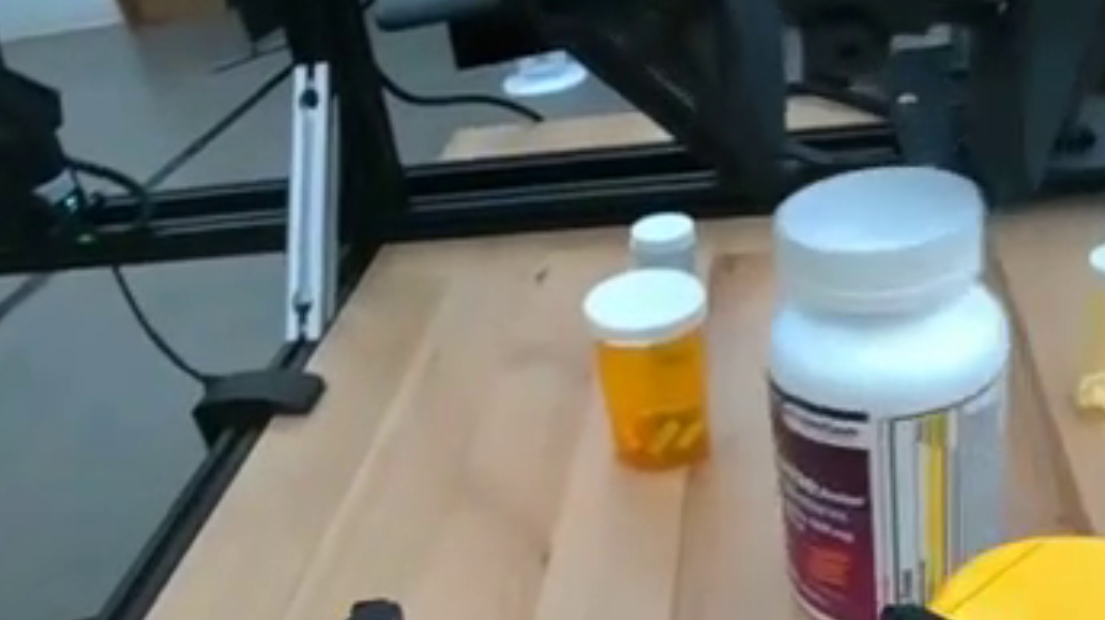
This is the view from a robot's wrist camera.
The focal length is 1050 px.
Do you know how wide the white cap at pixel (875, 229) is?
5.0 cm

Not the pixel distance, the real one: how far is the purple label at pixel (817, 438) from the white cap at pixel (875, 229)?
5.7 cm

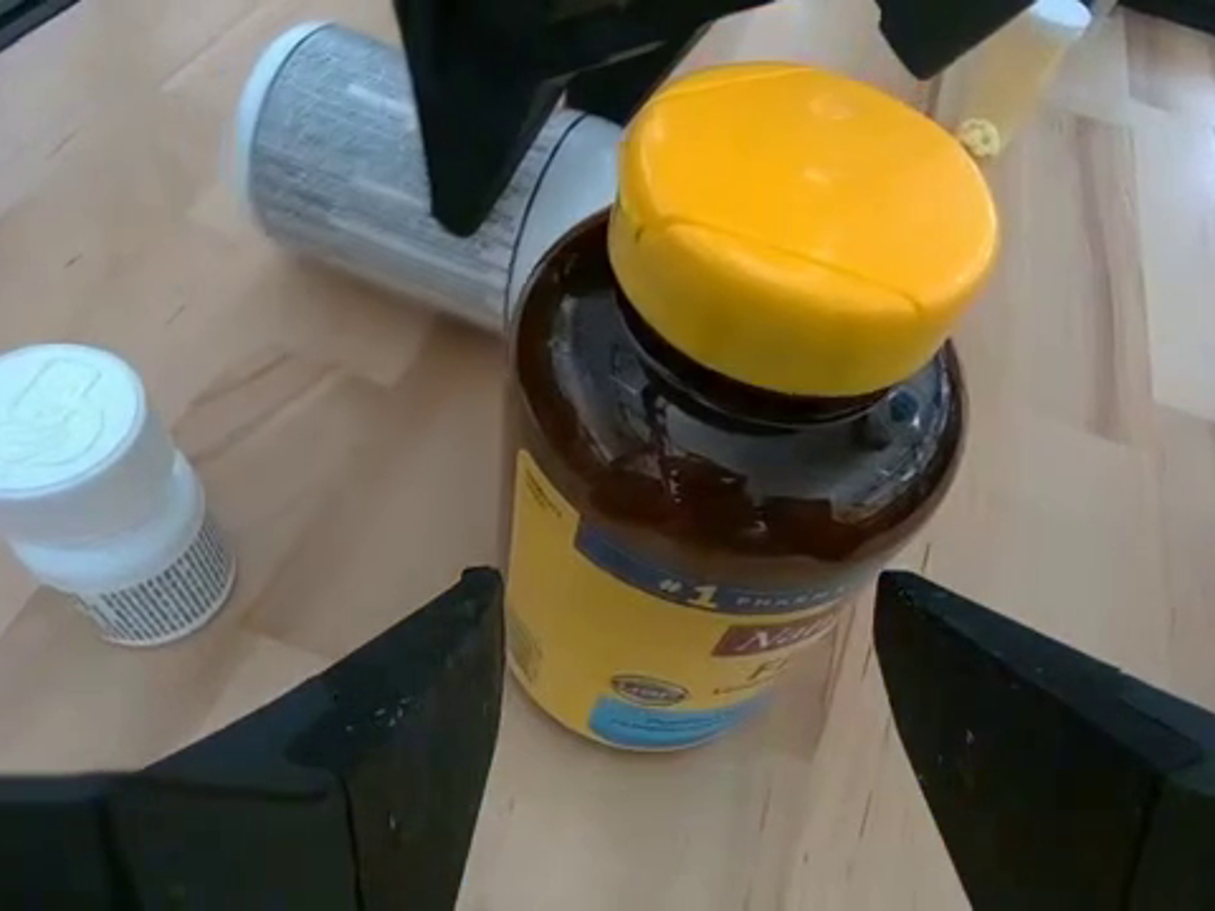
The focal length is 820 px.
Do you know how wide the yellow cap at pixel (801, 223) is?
4.4 cm

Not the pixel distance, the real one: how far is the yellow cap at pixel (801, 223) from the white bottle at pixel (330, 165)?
16.2 cm

